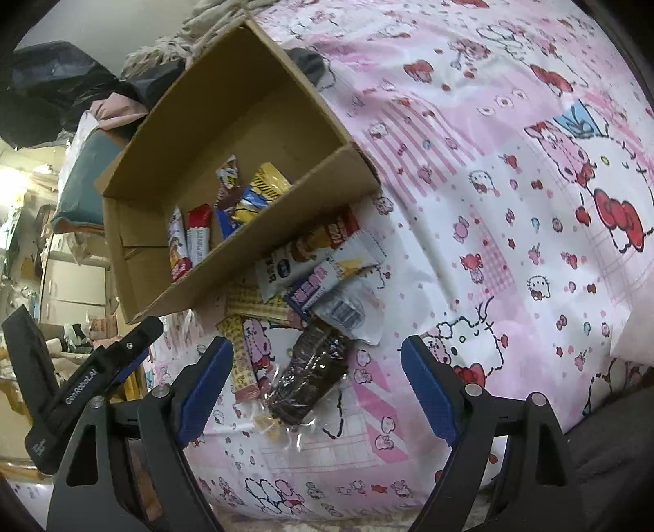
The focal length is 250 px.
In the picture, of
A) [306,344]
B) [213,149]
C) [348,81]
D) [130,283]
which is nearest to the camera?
[306,344]

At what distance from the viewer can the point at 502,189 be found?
0.133 m

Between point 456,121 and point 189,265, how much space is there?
30.8 cm

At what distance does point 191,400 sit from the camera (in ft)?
0.223

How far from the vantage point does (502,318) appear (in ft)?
0.427

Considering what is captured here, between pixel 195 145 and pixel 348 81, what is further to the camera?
pixel 195 145

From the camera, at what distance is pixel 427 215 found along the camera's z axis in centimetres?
16.5

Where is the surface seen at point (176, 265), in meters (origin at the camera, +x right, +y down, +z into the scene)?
(-0.168, -0.008, 0.269)

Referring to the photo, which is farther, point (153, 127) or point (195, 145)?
point (195, 145)

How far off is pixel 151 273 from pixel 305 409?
246mm

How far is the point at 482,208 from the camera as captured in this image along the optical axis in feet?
0.463

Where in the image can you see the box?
[262, 245]

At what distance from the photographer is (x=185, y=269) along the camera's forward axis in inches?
10.36

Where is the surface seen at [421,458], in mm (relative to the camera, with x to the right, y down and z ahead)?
(73, 131, 130)

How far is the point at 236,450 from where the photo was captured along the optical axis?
0.216m

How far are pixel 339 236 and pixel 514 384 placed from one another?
0.551 ft

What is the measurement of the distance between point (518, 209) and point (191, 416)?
0.208 metres

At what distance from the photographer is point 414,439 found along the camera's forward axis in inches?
5.43
